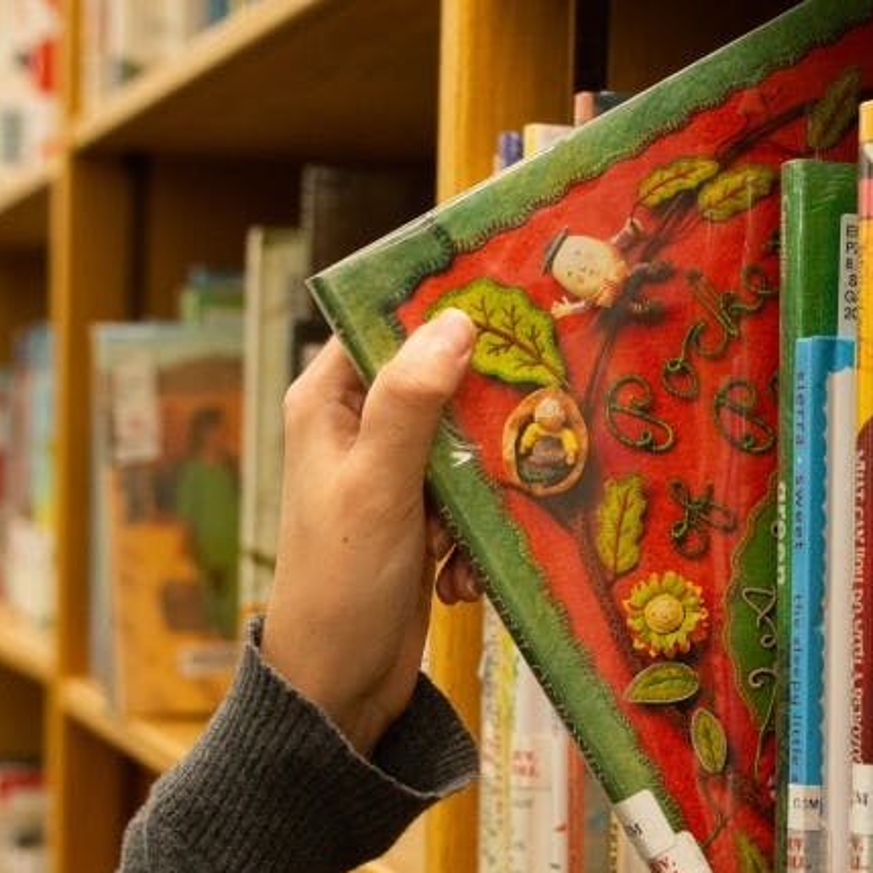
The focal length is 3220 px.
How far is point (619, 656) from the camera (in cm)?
93.0
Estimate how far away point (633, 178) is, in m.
0.93
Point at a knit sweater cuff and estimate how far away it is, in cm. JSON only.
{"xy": [302, 782], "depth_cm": 103.8}
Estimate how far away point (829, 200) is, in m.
0.90
